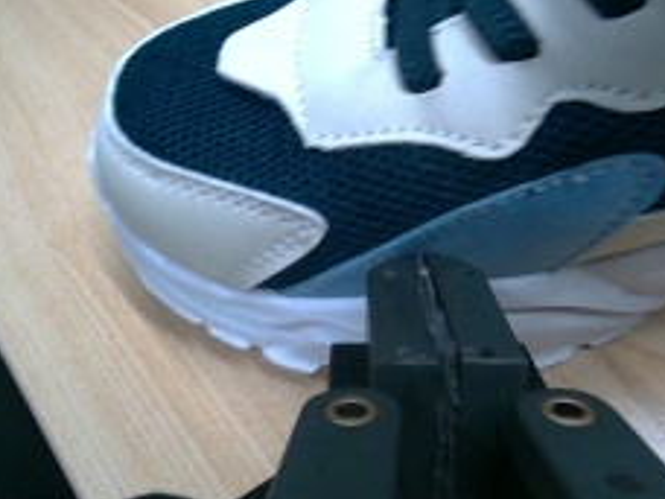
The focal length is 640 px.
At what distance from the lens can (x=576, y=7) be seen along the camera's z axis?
8.8cm

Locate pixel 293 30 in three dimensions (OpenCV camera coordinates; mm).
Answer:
(-7, -39, 116)

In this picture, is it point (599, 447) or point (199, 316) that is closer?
point (599, 447)

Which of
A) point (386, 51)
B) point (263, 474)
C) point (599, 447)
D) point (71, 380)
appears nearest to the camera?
point (599, 447)

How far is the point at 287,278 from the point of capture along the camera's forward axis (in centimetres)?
12.2

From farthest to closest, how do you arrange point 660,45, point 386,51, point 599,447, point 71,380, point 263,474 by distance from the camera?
point 71,380
point 263,474
point 386,51
point 660,45
point 599,447

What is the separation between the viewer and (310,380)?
0.134 metres

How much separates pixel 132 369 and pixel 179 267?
3.1 cm

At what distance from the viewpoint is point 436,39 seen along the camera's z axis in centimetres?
10.1

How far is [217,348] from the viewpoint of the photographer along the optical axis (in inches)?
5.65

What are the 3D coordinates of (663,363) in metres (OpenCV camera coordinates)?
(0.066, 0.023, 0.122)

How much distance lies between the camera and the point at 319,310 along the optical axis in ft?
0.409

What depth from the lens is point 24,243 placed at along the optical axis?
0.173 m

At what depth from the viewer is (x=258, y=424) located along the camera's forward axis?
0.432ft

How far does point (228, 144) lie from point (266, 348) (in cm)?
4.6

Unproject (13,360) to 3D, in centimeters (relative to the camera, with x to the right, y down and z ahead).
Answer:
(-7.5, 2.6, 15.3)

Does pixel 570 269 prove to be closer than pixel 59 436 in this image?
Yes

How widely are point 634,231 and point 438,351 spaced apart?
5.3 centimetres

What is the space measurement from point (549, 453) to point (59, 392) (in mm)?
119

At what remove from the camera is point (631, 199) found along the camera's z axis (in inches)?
3.90

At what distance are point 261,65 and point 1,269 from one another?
0.100 m

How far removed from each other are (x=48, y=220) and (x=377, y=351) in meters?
0.132

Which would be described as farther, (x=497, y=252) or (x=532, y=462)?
(x=497, y=252)
